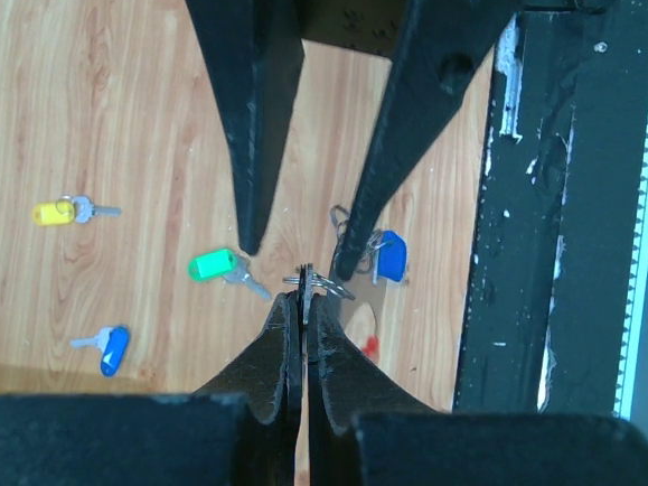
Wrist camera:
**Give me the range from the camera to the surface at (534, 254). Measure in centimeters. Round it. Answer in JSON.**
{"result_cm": 39}

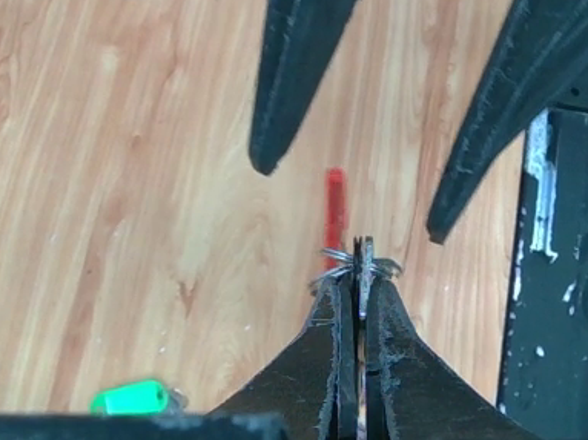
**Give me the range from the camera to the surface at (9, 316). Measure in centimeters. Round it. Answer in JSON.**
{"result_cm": 44}

